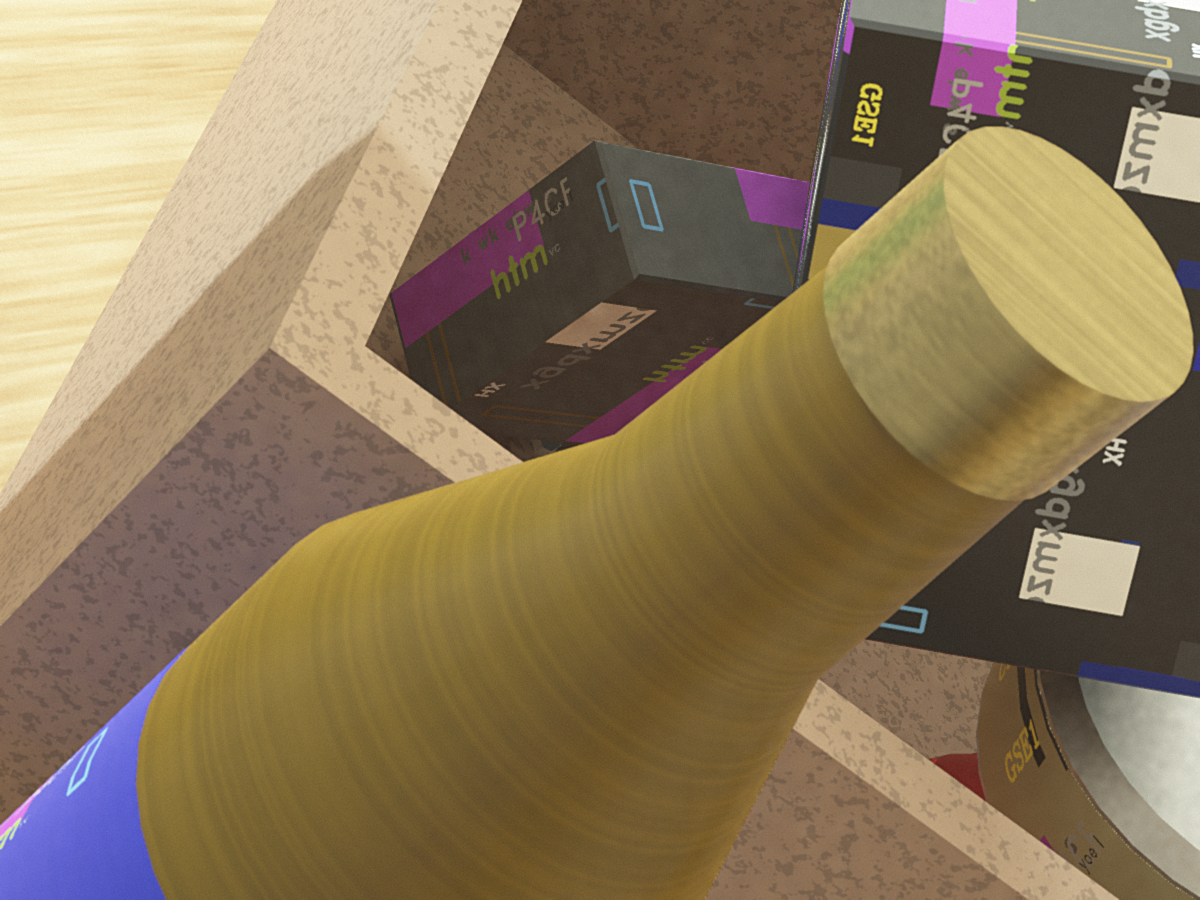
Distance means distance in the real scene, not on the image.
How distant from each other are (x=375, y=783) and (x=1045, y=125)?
141 millimetres

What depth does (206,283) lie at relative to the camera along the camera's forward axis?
47.9 centimetres

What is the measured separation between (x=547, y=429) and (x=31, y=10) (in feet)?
0.388

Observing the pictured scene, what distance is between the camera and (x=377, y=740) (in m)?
0.333

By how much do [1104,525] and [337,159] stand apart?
11.4 cm

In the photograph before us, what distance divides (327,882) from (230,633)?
1.24 inches

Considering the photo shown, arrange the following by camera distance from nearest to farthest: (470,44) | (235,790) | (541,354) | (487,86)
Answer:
(235,790), (470,44), (541,354), (487,86)

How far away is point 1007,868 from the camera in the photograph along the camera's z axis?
432 mm

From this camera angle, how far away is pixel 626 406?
1.930ft

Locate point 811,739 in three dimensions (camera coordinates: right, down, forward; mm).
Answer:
(27, 37, 422)

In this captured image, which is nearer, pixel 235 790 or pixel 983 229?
pixel 983 229

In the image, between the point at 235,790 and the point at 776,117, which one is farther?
the point at 776,117

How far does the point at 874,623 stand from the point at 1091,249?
4.3 centimetres

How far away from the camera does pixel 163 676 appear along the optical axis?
0.368 meters

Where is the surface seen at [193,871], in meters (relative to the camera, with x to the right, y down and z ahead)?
(-0.042, 0.044, 0.348)

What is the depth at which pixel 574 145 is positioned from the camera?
2.184ft

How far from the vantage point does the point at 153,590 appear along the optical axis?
431 mm

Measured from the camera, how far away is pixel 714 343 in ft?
1.877

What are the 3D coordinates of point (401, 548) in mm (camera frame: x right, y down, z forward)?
(-20, 10, 341)

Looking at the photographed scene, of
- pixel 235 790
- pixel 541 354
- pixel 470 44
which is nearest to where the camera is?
pixel 235 790

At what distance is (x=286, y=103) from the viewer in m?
0.530

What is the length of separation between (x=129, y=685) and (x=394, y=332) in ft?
0.552

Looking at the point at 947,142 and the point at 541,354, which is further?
the point at 541,354
